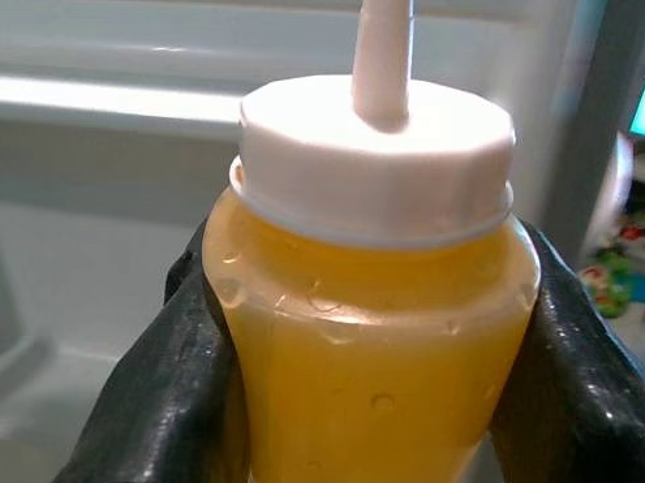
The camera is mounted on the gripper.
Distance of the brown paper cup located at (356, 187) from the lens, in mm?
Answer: I don't see the brown paper cup anywhere in the frame.
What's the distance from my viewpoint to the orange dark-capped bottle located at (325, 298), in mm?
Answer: This image doesn't seem to have an orange dark-capped bottle in it.
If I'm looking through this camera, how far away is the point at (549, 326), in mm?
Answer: 65 millimetres from the camera.
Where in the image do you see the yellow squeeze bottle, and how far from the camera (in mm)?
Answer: (372, 349), 58 millimetres
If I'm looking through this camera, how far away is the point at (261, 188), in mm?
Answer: The depth is 62 millimetres.
